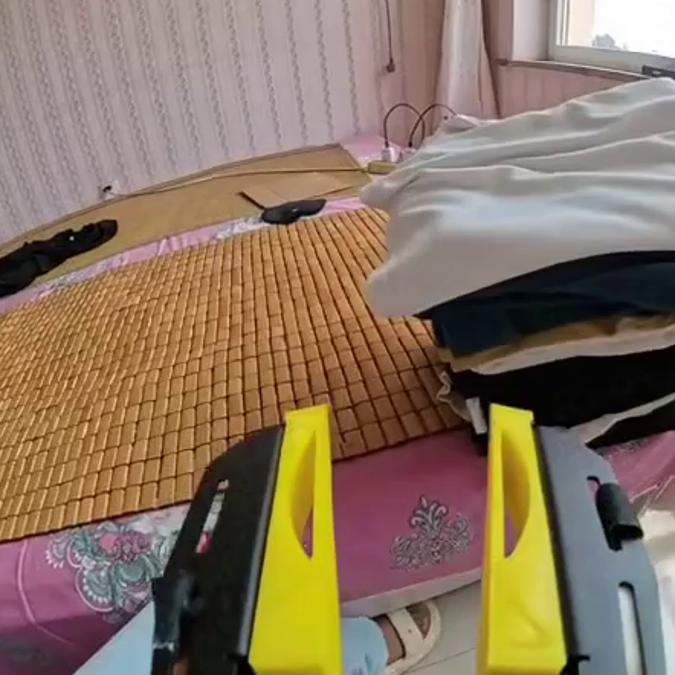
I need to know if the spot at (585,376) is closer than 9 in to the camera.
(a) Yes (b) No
(b) No
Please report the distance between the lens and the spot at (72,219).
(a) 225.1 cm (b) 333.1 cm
(a) 225.1 cm
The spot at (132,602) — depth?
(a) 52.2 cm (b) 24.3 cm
(a) 52.2 cm
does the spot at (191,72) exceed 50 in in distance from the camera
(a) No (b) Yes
(b) Yes
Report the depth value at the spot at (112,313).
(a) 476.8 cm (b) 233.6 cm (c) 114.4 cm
(c) 114.4 cm
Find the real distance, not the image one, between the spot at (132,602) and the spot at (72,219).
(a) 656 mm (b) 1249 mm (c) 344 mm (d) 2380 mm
(d) 2380 mm
